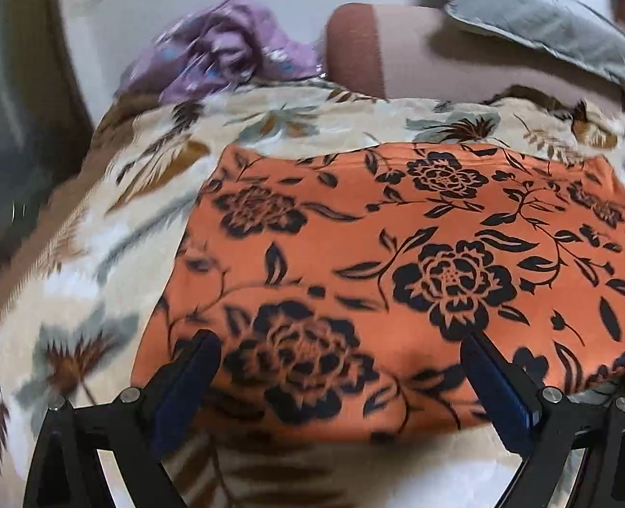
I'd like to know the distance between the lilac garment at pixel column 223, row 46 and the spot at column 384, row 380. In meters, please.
0.537 meters
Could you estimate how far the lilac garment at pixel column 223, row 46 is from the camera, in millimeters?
406 millimeters
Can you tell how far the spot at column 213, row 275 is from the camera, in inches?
7.3 inches
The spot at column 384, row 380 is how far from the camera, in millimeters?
133 millimeters
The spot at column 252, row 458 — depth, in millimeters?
127 millimeters
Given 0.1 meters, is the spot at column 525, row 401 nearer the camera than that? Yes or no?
Yes
